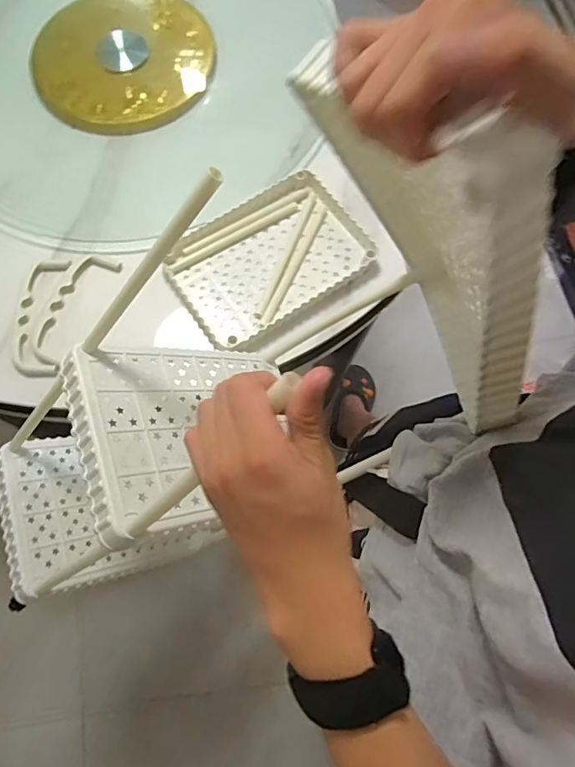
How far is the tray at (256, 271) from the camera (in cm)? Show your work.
Opposite edges: (186, 308), (344, 210)
Real span ≈ 28.6 cm
Apparent span = √((344 − 186)² + (308 − 210)²) = 186 px
Focal length ≈ 490 px
Depth = focal length × real span ÷ apparent span = 490 × 28.6 ÷ 186 = 75.3 cm
